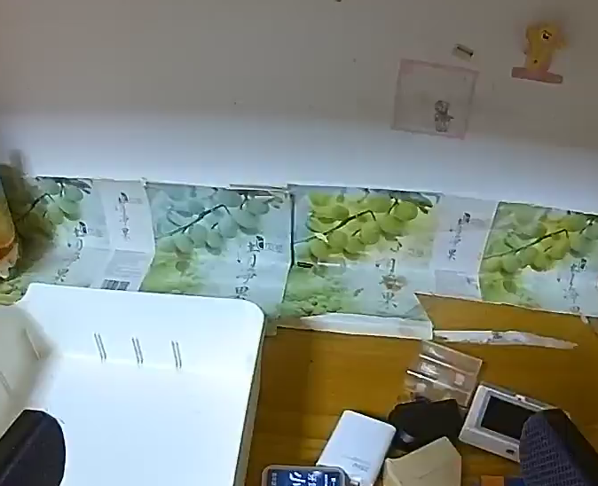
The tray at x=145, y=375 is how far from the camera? Roughly 18.6 in from the viewpoint.
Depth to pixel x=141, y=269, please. Pixel x=141, y=269 sits about 23.2 in away.
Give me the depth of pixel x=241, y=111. Pixel x=241, y=111 sits about 19.8 in away.
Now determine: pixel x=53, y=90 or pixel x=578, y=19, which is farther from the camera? Probably pixel x=53, y=90.
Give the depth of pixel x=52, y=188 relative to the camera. Roughly 22.6 in from the viewpoint.
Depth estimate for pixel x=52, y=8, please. That's 17.7 in.
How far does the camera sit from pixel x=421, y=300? Roughly 22.0 in.
